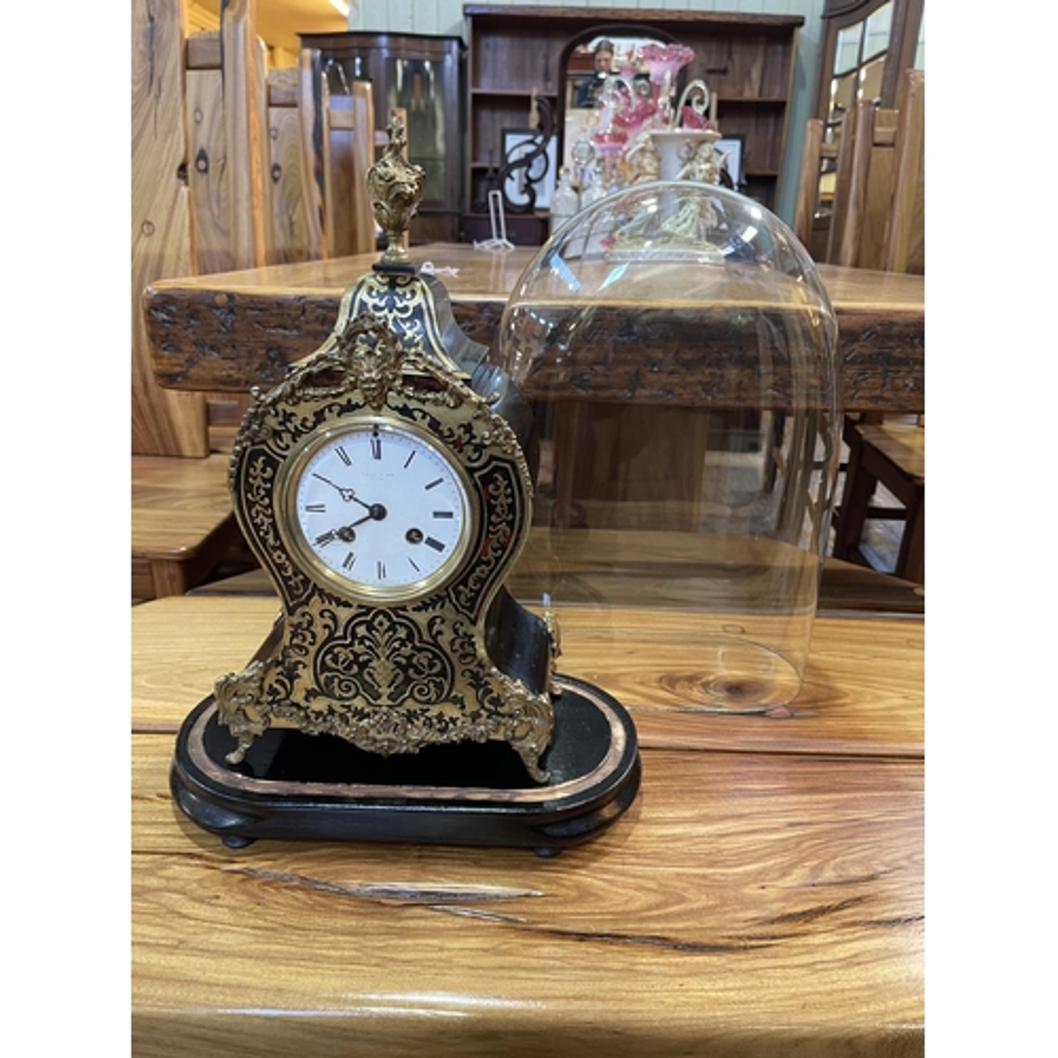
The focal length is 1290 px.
**Question:** 8 cm of clearance, enough for the clock case seen at x=384, y=737? Write 1 for yes and 0 for no.
**Answer:** 0

**Question:** How much jaw opening does the white clock dial seen at x=381, y=511 require (centimetres)?
**Answer:** 9.5 cm

**Question:** How long is the oval wooden base seen at x=411, y=781 at its longest point (centimetres)?
**Answer:** 26.8 cm

